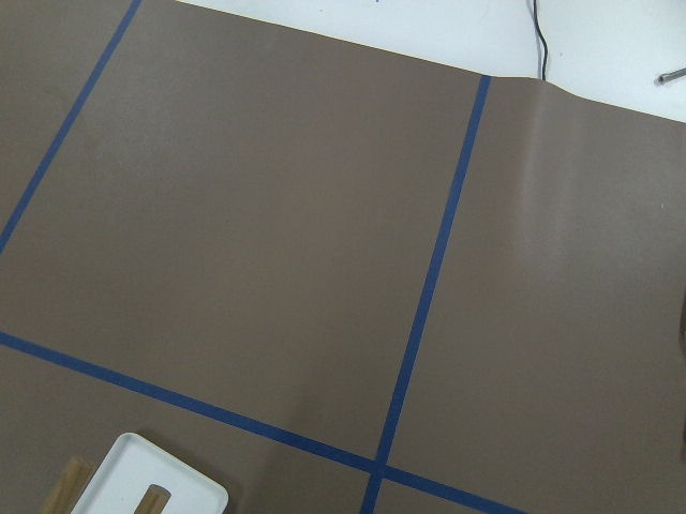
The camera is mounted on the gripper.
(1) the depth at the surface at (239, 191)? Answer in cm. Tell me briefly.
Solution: Roughly 48.7 cm.
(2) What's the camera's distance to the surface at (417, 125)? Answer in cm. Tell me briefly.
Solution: That's 50.4 cm.
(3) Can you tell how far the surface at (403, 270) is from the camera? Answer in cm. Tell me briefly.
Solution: The depth is 45.7 cm.
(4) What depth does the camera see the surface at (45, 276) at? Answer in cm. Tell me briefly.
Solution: 46.5 cm from the camera.
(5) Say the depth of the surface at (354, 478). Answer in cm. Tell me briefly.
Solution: About 40.4 cm.
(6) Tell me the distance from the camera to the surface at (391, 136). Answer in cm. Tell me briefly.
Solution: 50.1 cm, roughly.
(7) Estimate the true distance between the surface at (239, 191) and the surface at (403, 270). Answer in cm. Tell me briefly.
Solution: About 17.7 cm apart.
